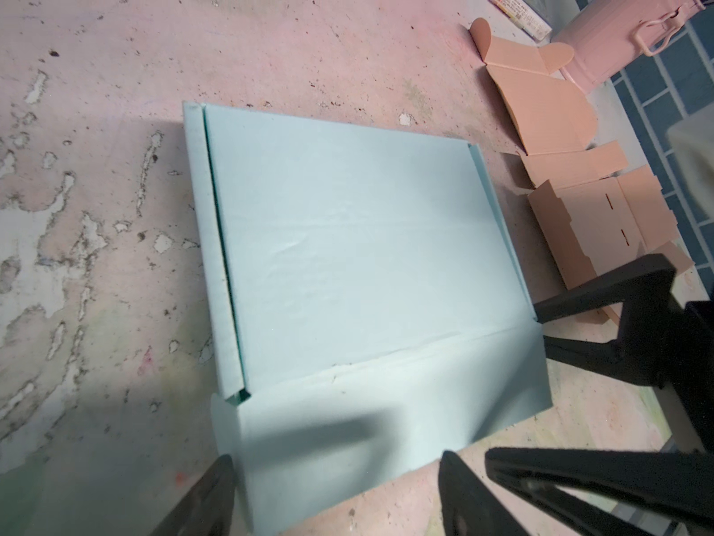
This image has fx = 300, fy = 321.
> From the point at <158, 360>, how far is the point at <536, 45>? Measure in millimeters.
Close to 551 millimeters.
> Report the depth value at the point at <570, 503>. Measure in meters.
That's 0.113 meters.
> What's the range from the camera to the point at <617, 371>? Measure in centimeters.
Somewhere near 17.2 centimeters.
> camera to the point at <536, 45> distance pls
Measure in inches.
It's roughly 17.5 inches from the lens.
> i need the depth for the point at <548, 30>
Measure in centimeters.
I'd say 43.6 centimeters.
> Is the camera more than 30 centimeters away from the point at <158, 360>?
Nope.
